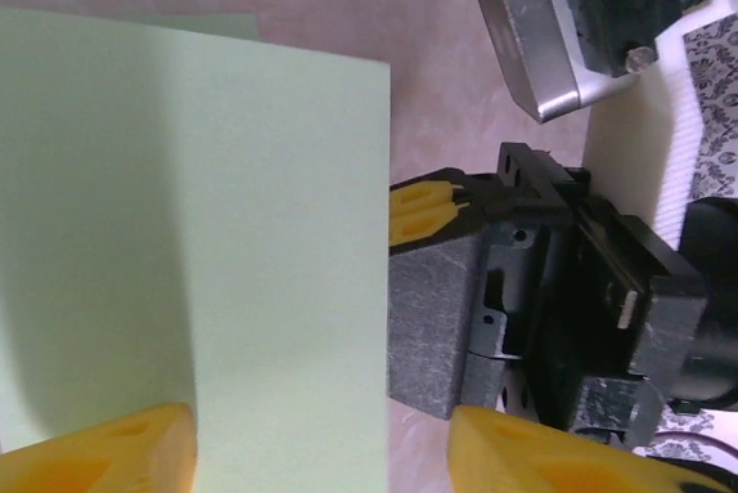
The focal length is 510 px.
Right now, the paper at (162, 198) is 5.1 cm from the gripper tips.
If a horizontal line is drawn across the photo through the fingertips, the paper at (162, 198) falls above it.
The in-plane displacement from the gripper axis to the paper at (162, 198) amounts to 2.7 cm left and 4.1 cm up.
